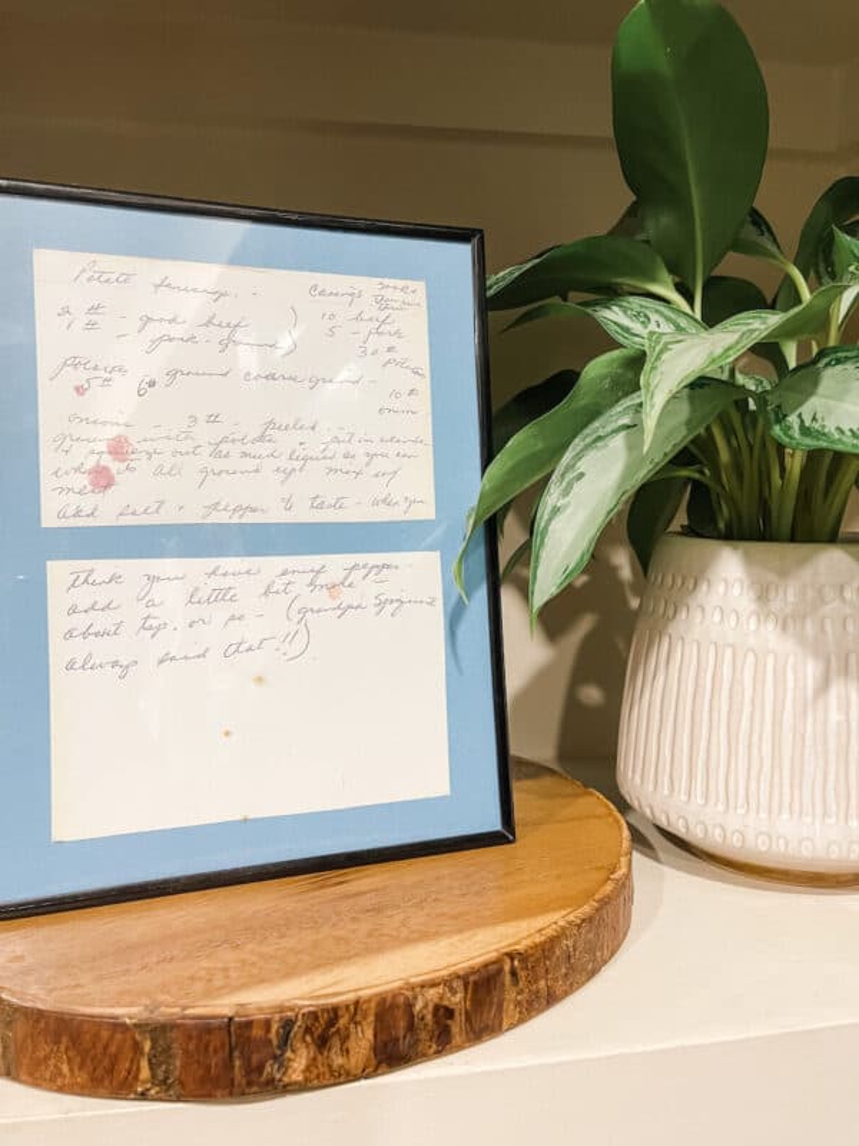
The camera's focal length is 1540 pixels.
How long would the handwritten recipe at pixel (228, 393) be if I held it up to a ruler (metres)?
approx. 0.123 metres
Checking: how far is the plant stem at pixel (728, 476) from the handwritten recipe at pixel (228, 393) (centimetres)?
approx. 17.2 centimetres
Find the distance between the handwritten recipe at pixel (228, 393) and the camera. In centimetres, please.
approx. 48.7 centimetres
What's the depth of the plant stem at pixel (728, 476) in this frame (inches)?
approx. 20.8 inches
